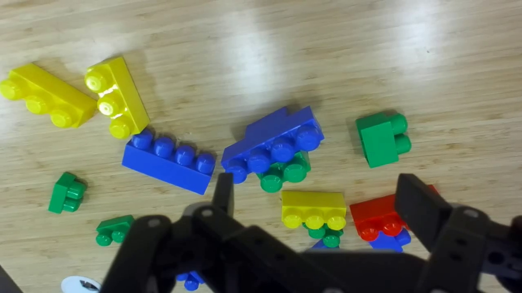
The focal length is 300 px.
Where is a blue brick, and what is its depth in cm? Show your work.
Pixel: (153, 158)
Edges: (126, 144), (211, 177)
Apparent size = sqrt((211 - 126)^2 + (177 - 144)^2) = 91 px
Physical size ≈ 12.7 cm
Distance from the camera = focal length * physical size / apparent size = 300 * 12.7 / 91 = 41.9 cm
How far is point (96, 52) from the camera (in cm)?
38.5
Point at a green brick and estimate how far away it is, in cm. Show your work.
Pixel: (385, 141)
Edges: (378, 113), (392, 162)
Apparent size = sqrt((392 - 378)^2 + (162 - 113)^2) = 51 px
Physical size ≈ 7.0 cm
Distance from the camera = focal length * physical size / apparent size = 300 * 7.0 / 51 = 41.2 cm
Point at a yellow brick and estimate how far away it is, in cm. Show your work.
Pixel: (109, 81)
Edges: (100, 62), (131, 134)
Apparent size = sqrt((131 - 100)^2 + (134 - 62)^2) = 78 px
Physical size ≈ 9.4 cm
Distance from the camera = focal length * physical size / apparent size = 300 * 9.4 / 78 = 36.2 cm
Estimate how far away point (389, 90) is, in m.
0.391
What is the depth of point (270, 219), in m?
0.511
